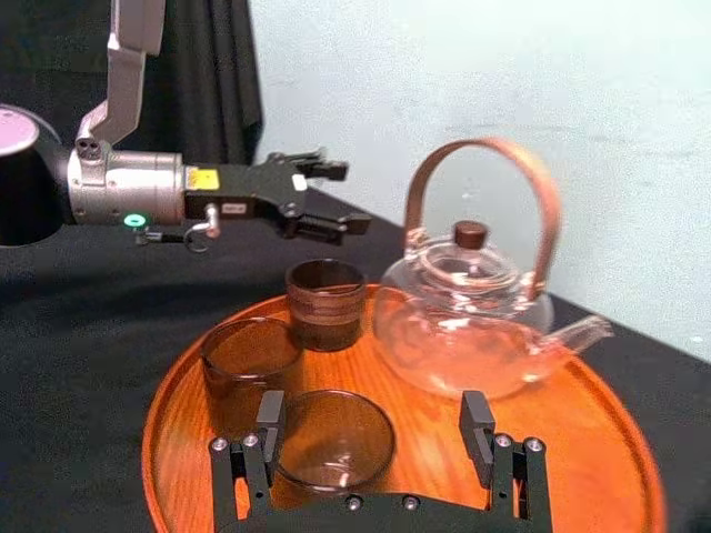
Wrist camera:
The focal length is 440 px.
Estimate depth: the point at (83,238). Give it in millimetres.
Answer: 597 millimetres
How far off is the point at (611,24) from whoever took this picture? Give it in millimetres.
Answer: 415 millimetres
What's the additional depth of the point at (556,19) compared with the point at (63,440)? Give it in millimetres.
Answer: 167 millimetres
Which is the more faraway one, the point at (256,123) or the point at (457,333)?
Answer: the point at (256,123)
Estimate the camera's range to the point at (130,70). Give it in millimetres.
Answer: 268 millimetres
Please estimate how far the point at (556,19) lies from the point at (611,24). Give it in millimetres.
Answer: 59 millimetres
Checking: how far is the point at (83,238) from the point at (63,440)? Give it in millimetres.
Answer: 394 millimetres
